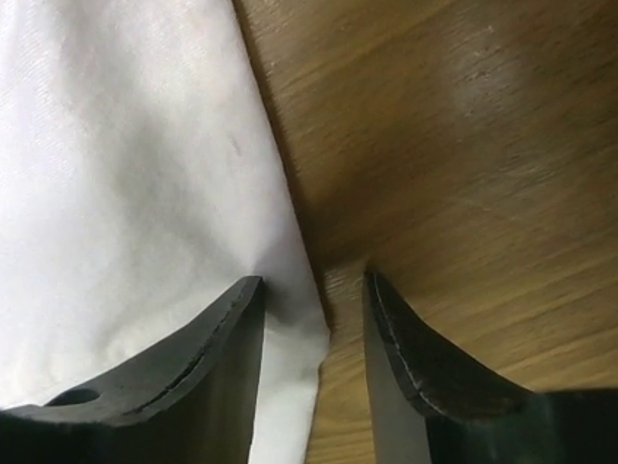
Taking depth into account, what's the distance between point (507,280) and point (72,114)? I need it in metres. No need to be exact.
around 0.11 m
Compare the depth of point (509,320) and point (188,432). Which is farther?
point (509,320)
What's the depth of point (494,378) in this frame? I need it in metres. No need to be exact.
around 0.08 m
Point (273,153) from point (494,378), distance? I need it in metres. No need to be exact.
around 0.07 m
